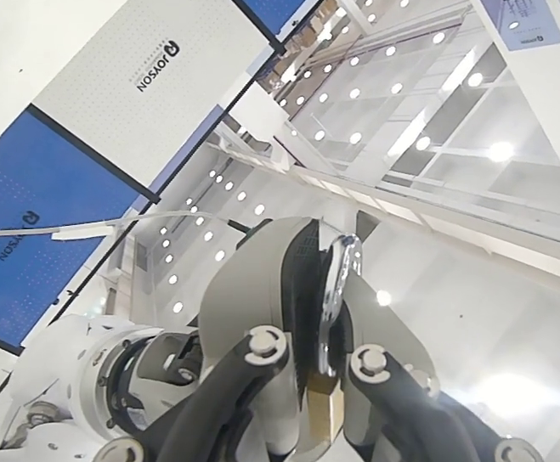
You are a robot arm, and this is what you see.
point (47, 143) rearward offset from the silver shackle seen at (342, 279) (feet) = 8.7
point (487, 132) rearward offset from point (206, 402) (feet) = 16.4
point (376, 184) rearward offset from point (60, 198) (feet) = 10.1
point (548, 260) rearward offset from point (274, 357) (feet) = 14.0
